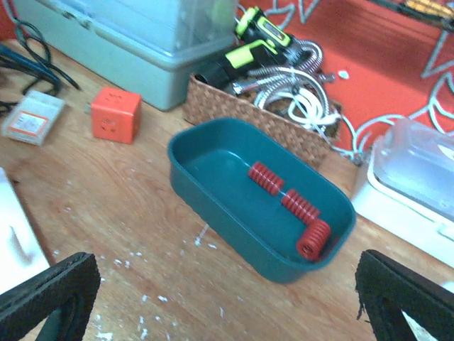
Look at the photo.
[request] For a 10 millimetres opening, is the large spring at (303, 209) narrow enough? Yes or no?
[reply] No
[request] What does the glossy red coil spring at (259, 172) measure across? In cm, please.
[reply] 3 centimetres
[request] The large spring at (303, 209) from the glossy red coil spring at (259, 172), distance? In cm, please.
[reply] 9 centimetres
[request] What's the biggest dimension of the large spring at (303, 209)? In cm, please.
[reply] 5 centimetres
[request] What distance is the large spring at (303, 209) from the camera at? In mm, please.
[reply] 386 millimetres
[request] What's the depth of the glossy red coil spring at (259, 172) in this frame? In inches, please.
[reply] 17 inches
